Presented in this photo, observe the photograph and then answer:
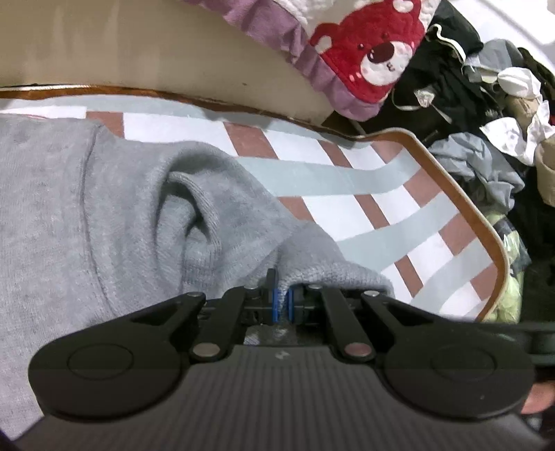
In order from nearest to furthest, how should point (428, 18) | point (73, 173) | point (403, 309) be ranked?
point (403, 309), point (73, 173), point (428, 18)

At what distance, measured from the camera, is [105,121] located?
22.1 centimetres

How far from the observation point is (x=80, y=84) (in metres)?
0.208

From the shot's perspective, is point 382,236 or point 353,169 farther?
point 353,169

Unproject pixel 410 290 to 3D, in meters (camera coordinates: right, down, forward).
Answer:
(0.187, 0.103, 0.326)

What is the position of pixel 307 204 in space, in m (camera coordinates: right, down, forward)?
(0.034, -0.016, 0.314)

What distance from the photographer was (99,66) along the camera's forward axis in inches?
8.11

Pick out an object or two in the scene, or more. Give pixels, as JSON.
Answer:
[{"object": "grey fleece garment", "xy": [104, 208]}]

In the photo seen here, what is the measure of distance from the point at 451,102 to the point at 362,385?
0.593m

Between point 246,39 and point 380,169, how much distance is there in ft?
1.227

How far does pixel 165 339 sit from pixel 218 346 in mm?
15

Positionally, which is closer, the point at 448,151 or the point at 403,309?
the point at 403,309

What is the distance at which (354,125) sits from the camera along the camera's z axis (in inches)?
22.77

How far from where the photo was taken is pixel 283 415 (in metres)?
0.041

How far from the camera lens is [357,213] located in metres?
0.366

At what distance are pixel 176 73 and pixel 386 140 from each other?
0.471 meters

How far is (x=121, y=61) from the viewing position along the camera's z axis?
219mm

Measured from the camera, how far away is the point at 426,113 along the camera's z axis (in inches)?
18.63
